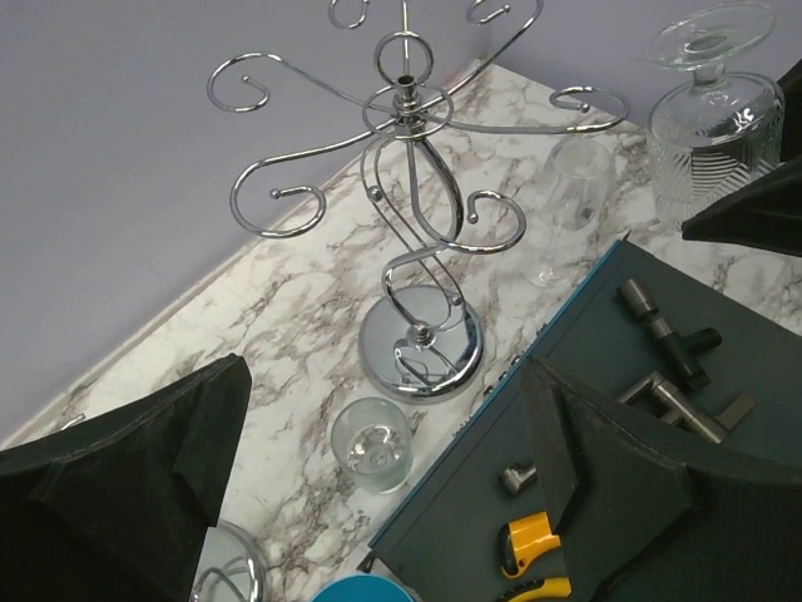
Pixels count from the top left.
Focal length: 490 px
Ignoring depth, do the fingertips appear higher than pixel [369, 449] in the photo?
Yes.
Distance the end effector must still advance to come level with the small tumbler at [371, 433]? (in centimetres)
11.2 cm.
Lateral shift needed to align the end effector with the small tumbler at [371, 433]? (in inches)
0.9 in left.
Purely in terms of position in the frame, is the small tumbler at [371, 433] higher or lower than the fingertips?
Lower.
